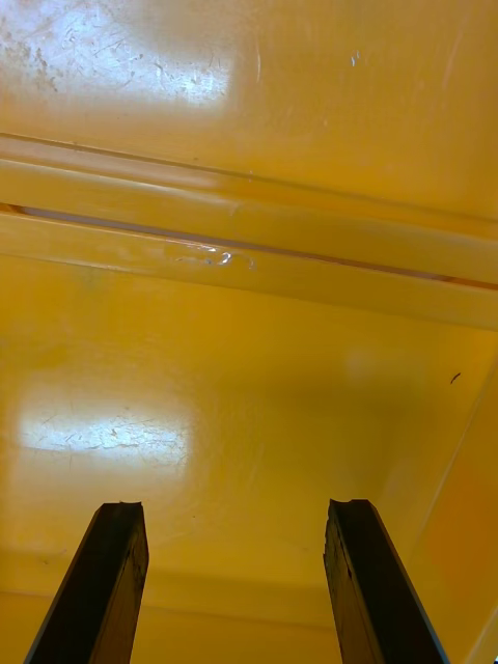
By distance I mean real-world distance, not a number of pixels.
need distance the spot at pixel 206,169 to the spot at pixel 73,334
Somewhere around 11.3cm.

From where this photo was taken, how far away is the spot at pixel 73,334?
22.1cm.

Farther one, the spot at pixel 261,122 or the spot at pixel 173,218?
the spot at pixel 261,122

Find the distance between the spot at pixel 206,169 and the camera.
19.0cm, roughly.

